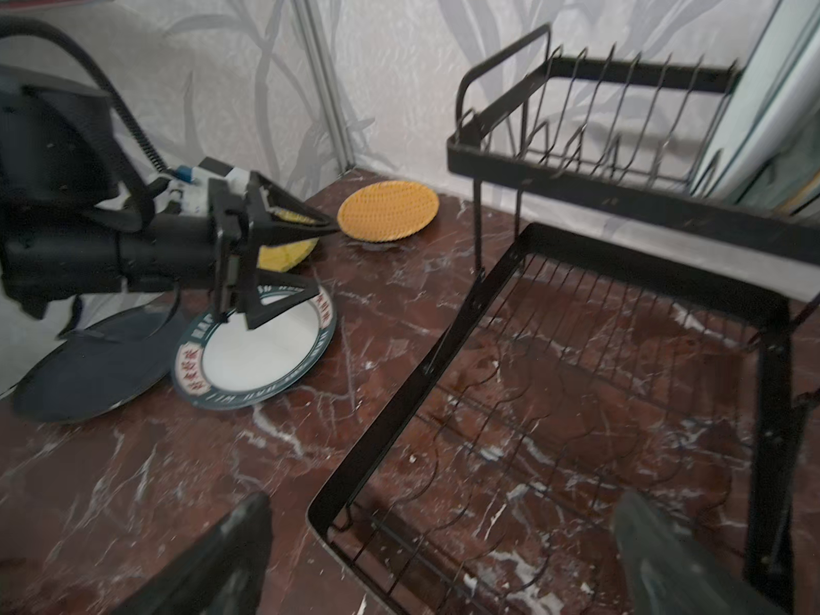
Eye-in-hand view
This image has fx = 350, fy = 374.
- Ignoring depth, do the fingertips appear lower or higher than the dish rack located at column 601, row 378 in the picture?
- Lower
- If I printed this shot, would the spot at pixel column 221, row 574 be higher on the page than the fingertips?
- No
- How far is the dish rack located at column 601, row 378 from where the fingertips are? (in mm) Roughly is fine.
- Approximately 342 mm
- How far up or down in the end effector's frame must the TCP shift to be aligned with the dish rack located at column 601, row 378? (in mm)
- Down by 150 mm
